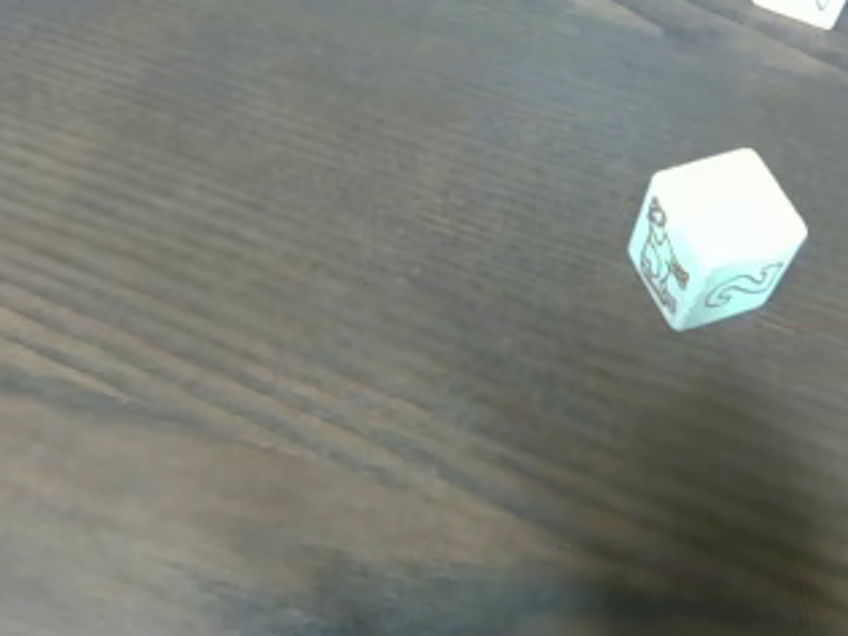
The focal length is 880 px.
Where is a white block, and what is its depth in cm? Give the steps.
Location: (722, 233)
Endpoints: (640, 276), (787, 196)
Span in pixels = sqrt((787 - 640)^2 + (276 - 196)^2) = 167 px
Actual span ≈ 4.0 cm
Distance = focal length * actual span / span in pixels = 880 * 4.0 / 167 = 21.1 cm
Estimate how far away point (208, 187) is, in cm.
24.3
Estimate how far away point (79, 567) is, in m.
0.195
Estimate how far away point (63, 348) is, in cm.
21.8
